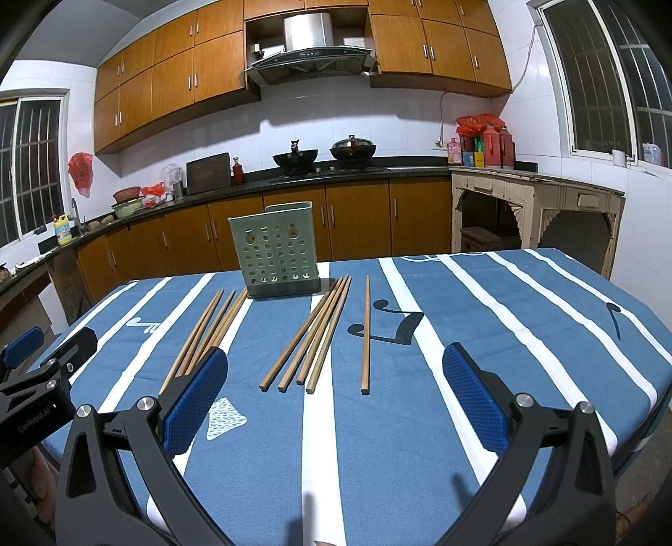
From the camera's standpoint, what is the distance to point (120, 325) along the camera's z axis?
360 mm

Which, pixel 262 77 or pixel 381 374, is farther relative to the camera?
pixel 262 77

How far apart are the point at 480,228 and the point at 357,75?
1511 millimetres

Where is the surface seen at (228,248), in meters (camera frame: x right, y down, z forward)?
(-0.699, -0.158, 1.593)

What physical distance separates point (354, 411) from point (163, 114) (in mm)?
2210

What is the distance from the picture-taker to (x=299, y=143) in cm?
185.2

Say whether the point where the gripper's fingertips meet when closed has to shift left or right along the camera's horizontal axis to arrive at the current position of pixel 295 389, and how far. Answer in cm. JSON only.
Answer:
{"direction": "left", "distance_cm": 4.1}

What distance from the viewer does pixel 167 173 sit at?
1.825m

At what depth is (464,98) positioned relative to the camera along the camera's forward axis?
65.72 inches

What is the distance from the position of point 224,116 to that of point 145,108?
2.376ft

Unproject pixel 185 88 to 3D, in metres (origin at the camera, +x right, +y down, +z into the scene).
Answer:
(-1.110, -1.357, 1.303)

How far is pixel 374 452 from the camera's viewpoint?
0.169 meters

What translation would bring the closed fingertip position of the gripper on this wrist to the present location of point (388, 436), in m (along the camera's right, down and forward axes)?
(0.043, 0.099, 0.053)

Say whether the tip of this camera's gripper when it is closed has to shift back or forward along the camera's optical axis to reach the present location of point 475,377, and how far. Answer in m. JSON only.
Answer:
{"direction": "back", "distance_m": 0.052}

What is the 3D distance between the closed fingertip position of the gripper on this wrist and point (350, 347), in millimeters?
178

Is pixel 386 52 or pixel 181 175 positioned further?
pixel 181 175

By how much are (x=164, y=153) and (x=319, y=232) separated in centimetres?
171.5

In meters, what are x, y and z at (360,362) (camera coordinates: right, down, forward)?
(0.028, 0.098, 0.273)

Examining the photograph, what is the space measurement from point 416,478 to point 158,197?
98.76 inches

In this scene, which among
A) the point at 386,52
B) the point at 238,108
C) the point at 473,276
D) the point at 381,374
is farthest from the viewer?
the point at 238,108

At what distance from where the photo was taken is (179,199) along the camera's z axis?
1.718 m

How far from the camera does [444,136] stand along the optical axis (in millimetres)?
1816

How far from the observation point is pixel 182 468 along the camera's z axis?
145mm

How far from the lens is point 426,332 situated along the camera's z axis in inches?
12.17

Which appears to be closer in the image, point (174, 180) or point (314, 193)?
point (314, 193)

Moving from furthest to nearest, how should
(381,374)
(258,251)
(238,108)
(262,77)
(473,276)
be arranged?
1. (238,108)
2. (262,77)
3. (473,276)
4. (258,251)
5. (381,374)

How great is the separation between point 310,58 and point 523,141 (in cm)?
167.1
